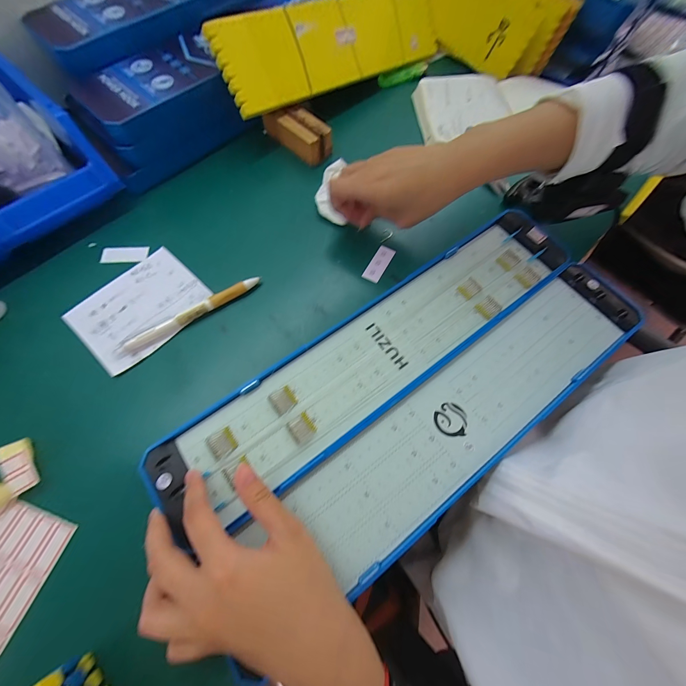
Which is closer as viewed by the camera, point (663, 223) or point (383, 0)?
point (383, 0)

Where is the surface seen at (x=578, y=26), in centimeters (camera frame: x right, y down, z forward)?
(33.5, -45.0, 41.0)

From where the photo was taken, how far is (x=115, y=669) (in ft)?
0.628

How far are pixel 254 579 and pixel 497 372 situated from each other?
9.70 inches

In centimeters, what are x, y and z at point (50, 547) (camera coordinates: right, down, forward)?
(-21.6, 15.2, 21.3)

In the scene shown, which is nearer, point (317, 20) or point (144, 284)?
point (144, 284)

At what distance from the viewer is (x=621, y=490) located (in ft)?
0.580

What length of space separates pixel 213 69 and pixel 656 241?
905mm

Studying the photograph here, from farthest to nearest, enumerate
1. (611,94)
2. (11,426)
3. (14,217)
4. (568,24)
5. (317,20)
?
1. (568,24)
2. (317,20)
3. (14,217)
4. (11,426)
5. (611,94)

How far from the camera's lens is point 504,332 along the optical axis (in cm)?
28.3

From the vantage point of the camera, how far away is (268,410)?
0.821 ft

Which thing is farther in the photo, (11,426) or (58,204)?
(58,204)

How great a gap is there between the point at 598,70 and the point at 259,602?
31.73 inches

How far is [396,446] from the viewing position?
0.795ft

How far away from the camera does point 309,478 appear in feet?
0.758

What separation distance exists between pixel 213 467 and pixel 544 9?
67.8 centimetres

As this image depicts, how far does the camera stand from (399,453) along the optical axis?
24.1cm

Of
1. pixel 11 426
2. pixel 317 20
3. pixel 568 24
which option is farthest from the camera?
pixel 568 24

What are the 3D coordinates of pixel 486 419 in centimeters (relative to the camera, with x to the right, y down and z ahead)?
(12.6, 6.8, 25.3)

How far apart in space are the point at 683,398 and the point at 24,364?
541mm

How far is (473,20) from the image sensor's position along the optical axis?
483mm

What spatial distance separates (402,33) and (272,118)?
1.033 ft

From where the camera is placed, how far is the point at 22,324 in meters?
0.283
